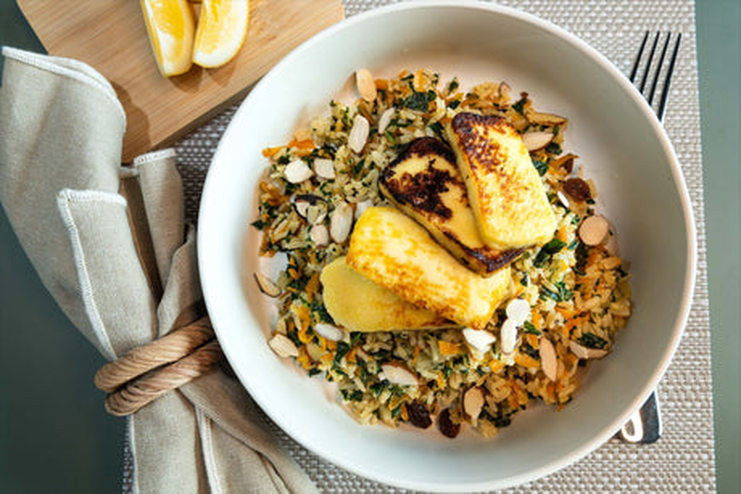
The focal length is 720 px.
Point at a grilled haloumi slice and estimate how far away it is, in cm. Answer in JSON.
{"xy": [422, 269], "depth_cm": 29.2}
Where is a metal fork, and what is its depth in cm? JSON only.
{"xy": [646, 66], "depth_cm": 37.4}
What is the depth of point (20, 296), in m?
0.421
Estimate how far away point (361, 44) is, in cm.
34.2
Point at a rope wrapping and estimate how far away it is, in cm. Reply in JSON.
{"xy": [158, 367], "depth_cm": 33.3}
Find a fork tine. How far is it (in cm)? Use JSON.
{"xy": [669, 78], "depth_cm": 36.5}
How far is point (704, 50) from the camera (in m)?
0.414
